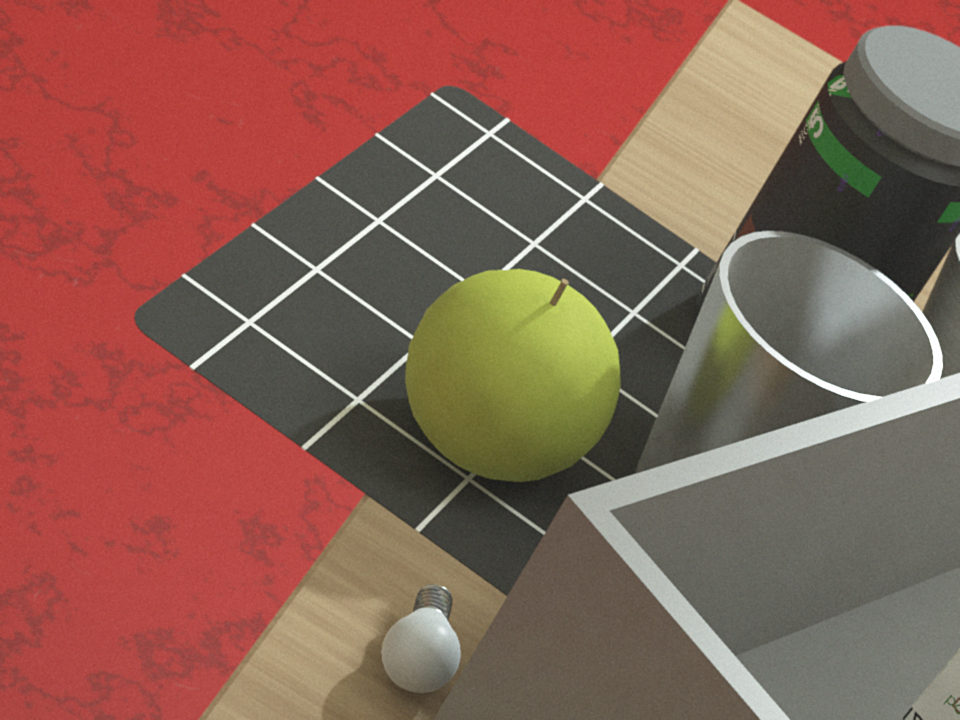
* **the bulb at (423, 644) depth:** 0.82 m
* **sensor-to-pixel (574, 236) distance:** 1.06 m
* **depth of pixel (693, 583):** 0.83 m
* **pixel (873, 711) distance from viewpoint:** 0.91 m
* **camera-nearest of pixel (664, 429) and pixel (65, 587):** Pixel (664, 429)
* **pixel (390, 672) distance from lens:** 0.83 m
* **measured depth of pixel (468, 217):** 1.04 m
